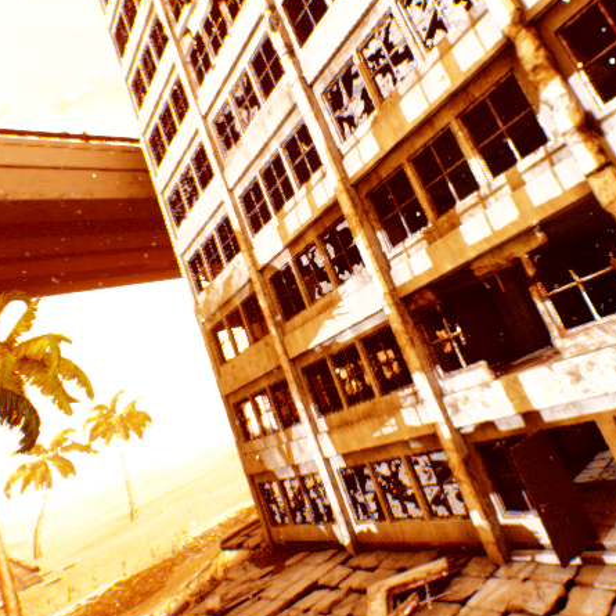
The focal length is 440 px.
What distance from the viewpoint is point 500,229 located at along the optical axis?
776cm

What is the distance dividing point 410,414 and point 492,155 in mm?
8016

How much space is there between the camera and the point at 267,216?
1868 centimetres

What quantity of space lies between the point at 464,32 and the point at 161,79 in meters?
13.8

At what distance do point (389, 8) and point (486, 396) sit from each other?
27.4 feet

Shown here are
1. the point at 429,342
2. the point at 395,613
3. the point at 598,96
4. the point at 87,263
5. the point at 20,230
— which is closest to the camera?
the point at 598,96

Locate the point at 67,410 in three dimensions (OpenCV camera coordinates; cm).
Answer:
(-1177, 492, 2374)

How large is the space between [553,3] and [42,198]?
20.5 metres

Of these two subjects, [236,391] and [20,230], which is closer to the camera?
[236,391]

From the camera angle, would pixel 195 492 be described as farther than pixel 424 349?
Yes

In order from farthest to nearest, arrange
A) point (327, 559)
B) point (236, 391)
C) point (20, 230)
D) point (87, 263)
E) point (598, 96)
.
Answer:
point (87, 263)
point (20, 230)
point (236, 391)
point (327, 559)
point (598, 96)

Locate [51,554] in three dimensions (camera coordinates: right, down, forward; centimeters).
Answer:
(-2158, 2078, 4226)

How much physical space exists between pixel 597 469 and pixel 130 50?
75.6 feet

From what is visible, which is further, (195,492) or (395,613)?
(195,492)

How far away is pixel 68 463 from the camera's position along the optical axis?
152ft

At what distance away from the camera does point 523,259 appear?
7.68m

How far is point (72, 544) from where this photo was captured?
43.0 meters

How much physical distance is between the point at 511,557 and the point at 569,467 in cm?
373

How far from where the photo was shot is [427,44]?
11322 millimetres

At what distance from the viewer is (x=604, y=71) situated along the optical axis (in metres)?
9.05

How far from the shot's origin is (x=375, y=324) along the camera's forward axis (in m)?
10.9

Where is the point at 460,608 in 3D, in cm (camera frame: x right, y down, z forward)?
(277, 533, 821)

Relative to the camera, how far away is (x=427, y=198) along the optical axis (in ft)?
29.8
